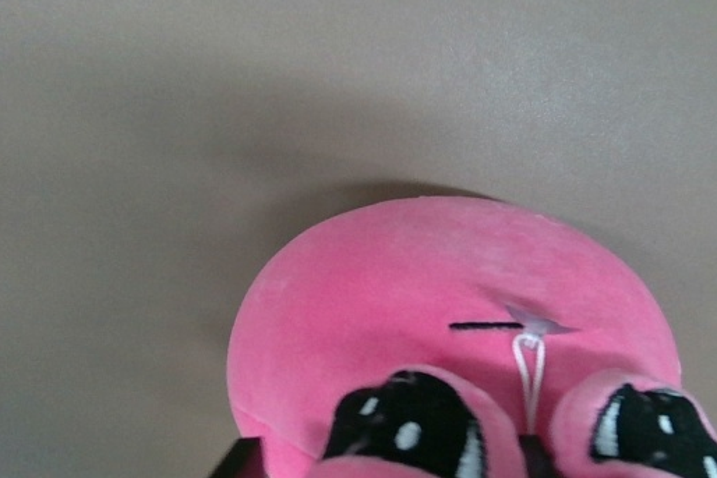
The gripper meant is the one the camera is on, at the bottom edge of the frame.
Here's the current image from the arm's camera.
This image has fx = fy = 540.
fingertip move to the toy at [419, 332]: right 0.9 centimetres, up 3.4 centimetres, forward 1.8 centimetres
